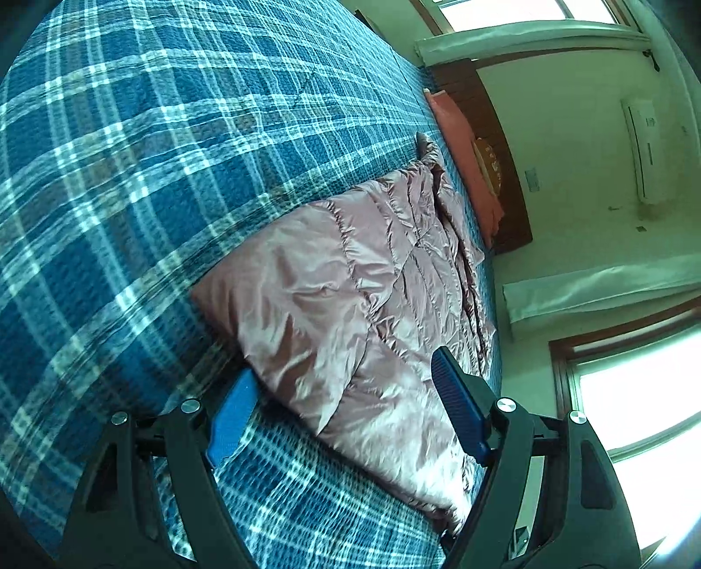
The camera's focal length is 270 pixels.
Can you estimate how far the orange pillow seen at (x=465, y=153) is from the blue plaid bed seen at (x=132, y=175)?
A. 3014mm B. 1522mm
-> B. 1522mm
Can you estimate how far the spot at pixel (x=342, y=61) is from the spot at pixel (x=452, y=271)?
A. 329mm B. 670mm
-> A. 329mm
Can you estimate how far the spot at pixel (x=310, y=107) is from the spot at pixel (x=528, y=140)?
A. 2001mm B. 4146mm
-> A. 2001mm
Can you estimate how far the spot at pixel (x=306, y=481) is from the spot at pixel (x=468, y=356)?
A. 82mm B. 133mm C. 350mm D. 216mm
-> C. 350mm
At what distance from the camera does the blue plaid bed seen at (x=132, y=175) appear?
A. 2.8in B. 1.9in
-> A. 2.8in
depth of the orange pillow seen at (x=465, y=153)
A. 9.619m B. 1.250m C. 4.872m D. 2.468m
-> B. 1.250m
